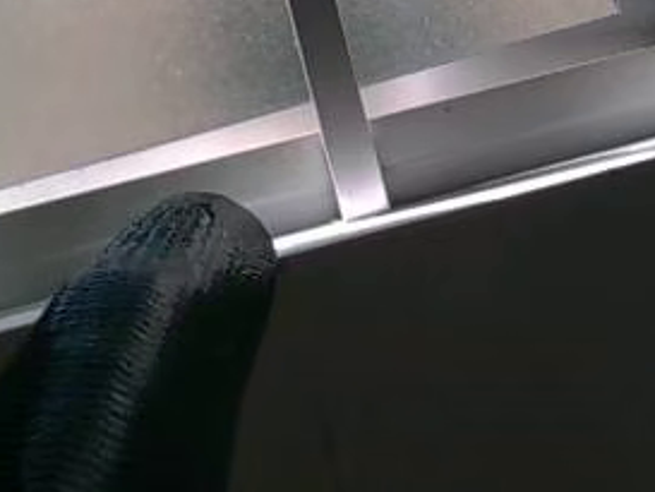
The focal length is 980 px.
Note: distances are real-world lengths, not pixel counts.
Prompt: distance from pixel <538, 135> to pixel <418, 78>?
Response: Close to 3.0 inches.

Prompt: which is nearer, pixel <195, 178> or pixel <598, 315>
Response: Pixel <598, 315> is nearer the lens.

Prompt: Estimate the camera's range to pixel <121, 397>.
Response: I'd estimate 2.8 inches.

